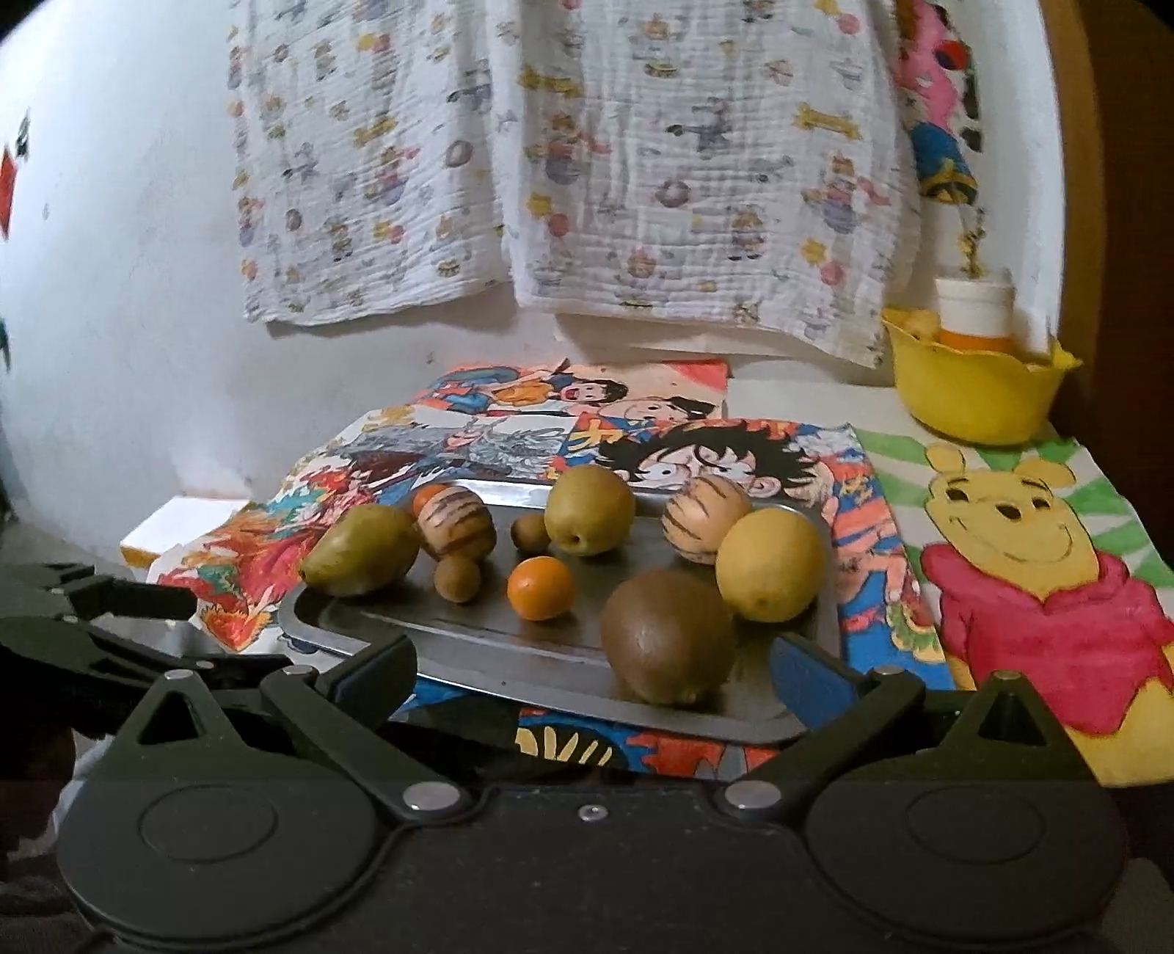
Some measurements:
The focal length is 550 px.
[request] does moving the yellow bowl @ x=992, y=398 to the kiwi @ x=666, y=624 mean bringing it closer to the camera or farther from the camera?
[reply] closer
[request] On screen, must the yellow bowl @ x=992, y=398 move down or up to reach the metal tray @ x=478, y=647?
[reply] down
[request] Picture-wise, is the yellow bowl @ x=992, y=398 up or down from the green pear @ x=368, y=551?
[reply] up
